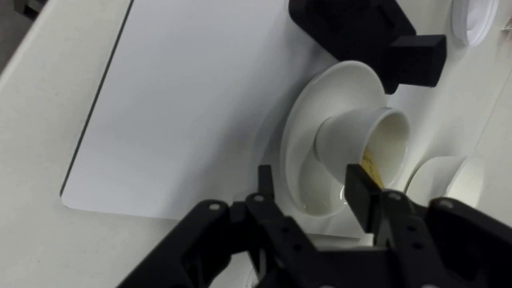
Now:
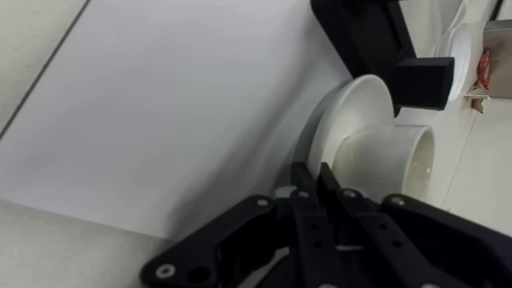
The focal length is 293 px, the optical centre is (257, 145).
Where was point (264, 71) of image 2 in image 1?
[254, 76]
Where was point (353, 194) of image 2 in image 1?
on the gripper
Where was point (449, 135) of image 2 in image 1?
[481, 76]
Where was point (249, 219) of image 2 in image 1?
on the gripper
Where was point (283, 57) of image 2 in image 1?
[271, 59]
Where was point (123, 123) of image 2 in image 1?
[149, 143]
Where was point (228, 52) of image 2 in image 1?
[219, 71]
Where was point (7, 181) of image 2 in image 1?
[85, 193]
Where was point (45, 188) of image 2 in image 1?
[108, 193]
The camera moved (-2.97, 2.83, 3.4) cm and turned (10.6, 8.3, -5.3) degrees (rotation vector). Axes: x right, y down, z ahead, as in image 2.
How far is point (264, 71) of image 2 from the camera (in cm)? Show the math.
In image 1: (254, 76)
Lens distortion: small
Corrected for the turn = (254, 76) rotated by (-10.6, -8.3, 5.3) degrees = (216, 129)
Parallax in y = 129 - 71 = 58 px
Pixels from centre = 129 - 145 = -16 px
Depth = (focal length × move down - pixels from centre × move ahead) / parallax = (293 × 2.83 - (-16) × 3.4) / 58 = (829.19 - (-54.4)) / 58 = 883.59 / 58 = 15.2 cm
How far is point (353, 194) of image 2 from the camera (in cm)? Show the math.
In image 1: it moves with the camera, so can't triangulate
Depth ≈ 12.7 cm
